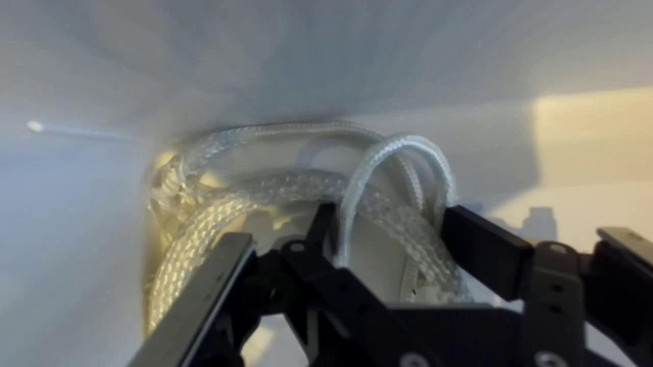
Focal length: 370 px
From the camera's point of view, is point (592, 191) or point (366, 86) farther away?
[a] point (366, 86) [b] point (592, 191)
b
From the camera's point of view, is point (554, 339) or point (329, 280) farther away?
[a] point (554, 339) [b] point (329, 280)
b
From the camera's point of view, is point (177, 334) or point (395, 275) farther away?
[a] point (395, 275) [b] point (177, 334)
a
